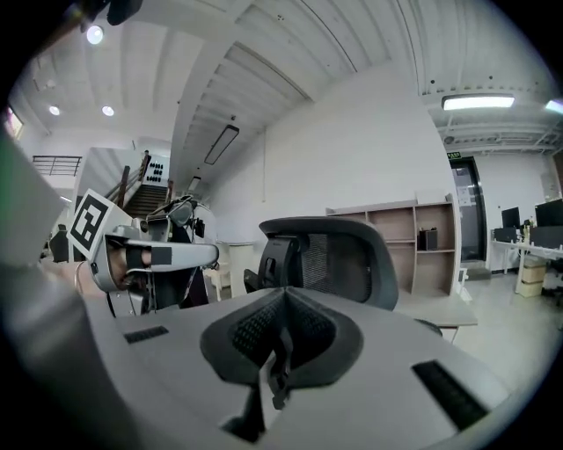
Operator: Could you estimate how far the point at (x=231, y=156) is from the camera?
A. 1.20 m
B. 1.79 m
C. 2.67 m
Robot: C. 2.67 m
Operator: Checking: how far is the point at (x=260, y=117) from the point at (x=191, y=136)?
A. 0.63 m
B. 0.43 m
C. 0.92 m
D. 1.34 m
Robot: D. 1.34 m
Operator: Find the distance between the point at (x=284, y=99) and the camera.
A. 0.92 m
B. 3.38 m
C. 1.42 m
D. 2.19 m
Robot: C. 1.42 m
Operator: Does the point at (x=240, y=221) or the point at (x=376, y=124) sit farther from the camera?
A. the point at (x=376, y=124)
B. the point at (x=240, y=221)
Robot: B. the point at (x=240, y=221)
